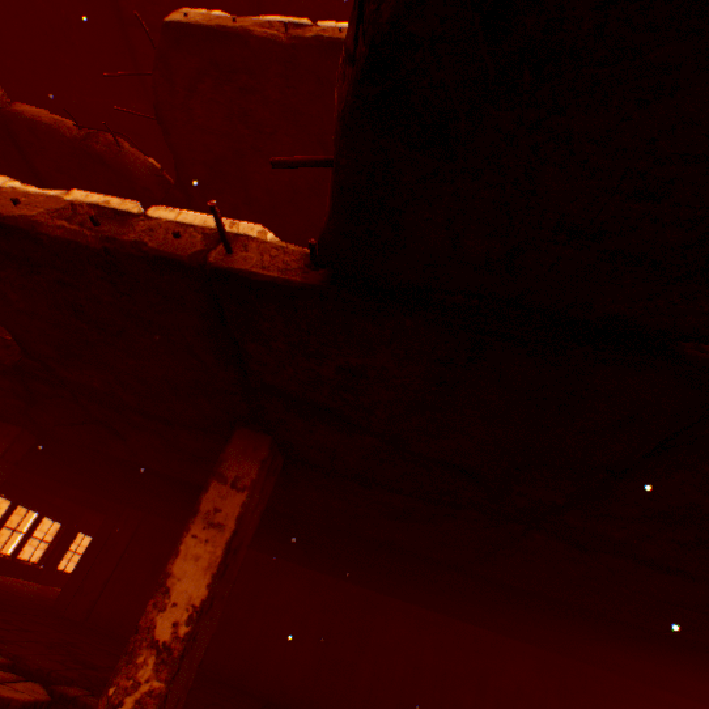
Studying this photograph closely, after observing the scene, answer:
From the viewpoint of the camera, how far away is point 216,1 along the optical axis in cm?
663

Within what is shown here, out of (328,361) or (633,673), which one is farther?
(633,673)

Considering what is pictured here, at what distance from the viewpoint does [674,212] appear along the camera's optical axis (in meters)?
1.14

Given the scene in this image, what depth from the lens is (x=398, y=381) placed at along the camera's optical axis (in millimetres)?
2422

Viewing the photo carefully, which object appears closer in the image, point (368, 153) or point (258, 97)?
point (368, 153)

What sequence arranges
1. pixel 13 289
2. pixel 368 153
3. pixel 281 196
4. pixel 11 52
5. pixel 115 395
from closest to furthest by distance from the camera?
pixel 368 153, pixel 13 289, pixel 115 395, pixel 281 196, pixel 11 52

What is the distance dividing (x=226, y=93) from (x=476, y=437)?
4464 millimetres

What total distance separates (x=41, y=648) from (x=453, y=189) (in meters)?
8.15

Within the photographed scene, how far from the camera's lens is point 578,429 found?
91.2 inches

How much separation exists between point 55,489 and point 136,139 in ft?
30.3

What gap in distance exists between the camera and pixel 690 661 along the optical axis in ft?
19.6

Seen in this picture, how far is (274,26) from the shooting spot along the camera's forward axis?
4170 mm

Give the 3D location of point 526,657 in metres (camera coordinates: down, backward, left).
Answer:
(6.70, -9.06, -3.78)

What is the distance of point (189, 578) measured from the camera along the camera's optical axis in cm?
302

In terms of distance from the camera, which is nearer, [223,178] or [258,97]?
[258,97]

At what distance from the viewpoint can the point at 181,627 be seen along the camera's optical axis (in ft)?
9.32

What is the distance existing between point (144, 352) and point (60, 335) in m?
0.82

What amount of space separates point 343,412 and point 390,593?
8.25 m

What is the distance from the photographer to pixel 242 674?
872 cm

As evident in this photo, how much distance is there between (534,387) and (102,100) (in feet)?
33.3

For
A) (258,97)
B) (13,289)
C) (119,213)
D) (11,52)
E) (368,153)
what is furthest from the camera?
(11,52)

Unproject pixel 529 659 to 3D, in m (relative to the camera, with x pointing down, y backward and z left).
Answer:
(6.73, -9.03, -3.82)

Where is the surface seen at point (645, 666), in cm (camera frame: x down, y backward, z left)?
(552, -731, -512)
